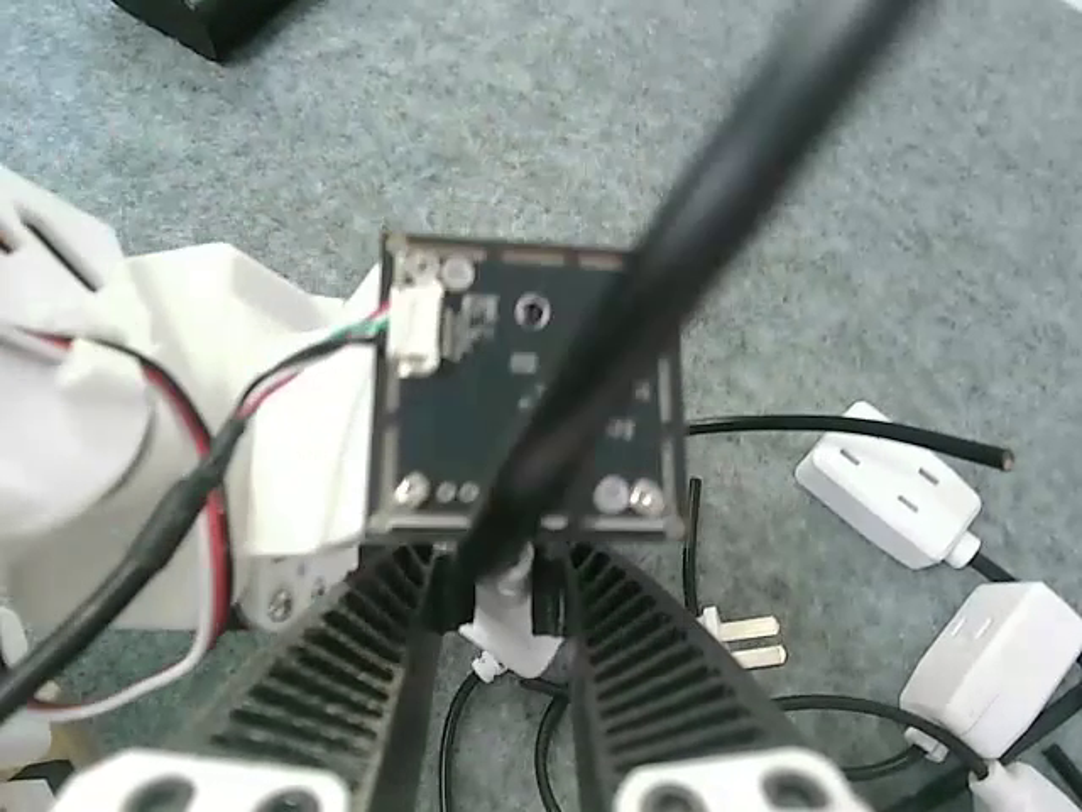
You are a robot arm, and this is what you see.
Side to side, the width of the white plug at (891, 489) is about 3.2 cm.
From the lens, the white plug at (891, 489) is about 23.0 cm away.
